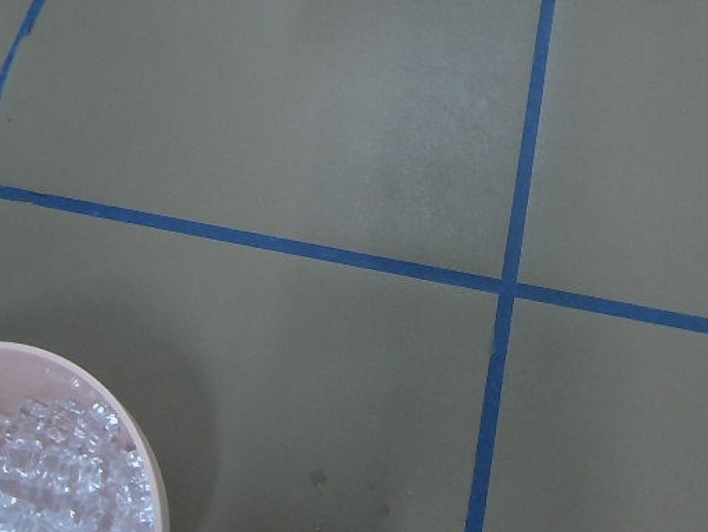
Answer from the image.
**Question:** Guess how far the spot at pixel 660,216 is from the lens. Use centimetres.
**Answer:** 44.3 cm

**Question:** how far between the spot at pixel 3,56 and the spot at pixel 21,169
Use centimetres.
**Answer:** 10.6 cm

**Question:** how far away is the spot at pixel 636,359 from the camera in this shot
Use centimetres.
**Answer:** 41.5 cm

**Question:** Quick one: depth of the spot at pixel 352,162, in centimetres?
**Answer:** 46.0 cm

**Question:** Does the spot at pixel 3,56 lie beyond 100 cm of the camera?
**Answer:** no

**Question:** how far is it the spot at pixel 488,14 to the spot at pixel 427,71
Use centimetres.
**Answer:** 7.1 cm

